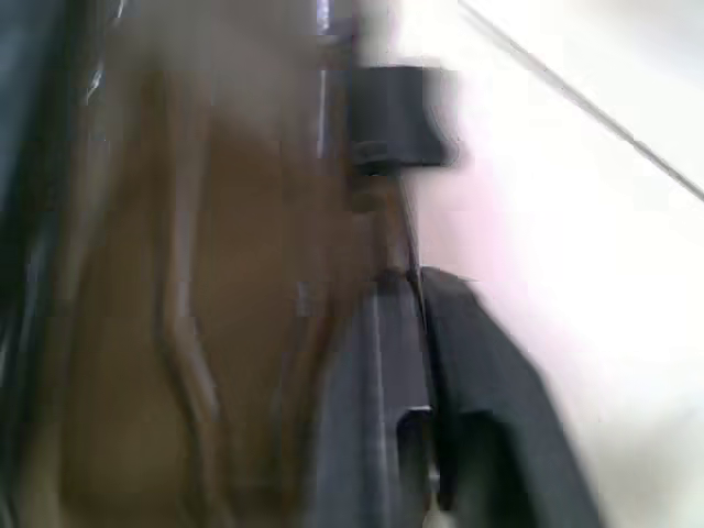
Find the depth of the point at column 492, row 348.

67 millimetres

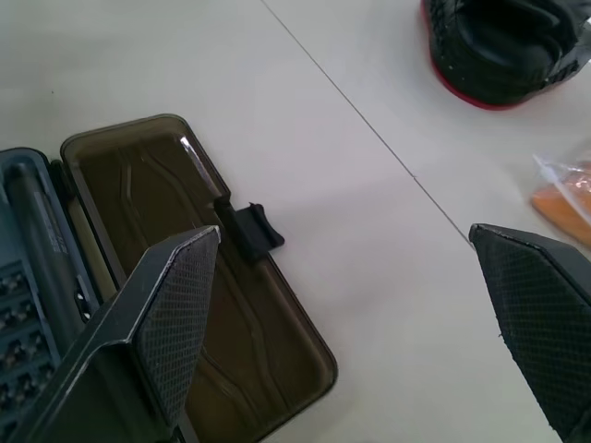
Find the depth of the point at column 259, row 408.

177 millimetres

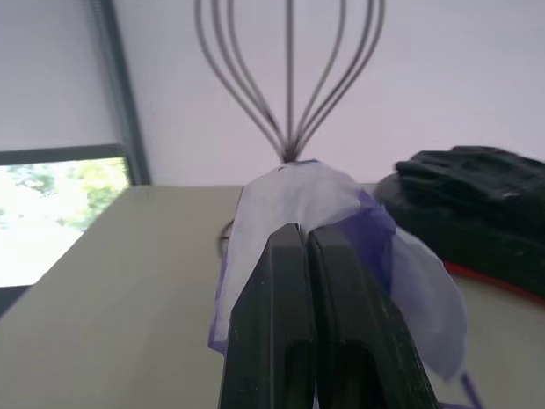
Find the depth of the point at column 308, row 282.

70 millimetres

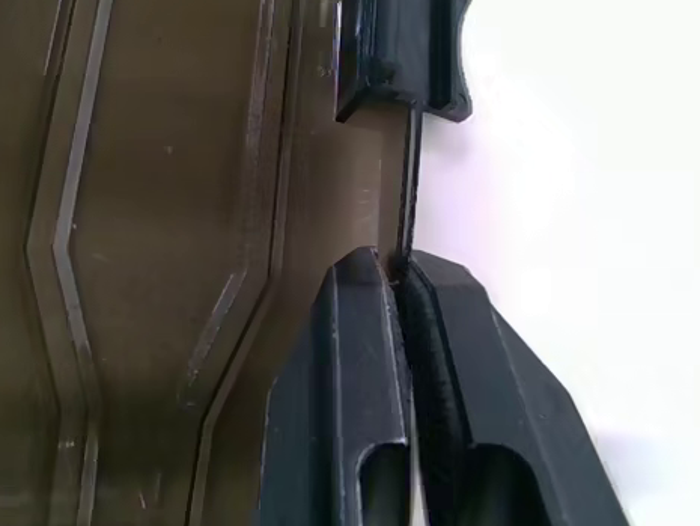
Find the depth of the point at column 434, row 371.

68 millimetres

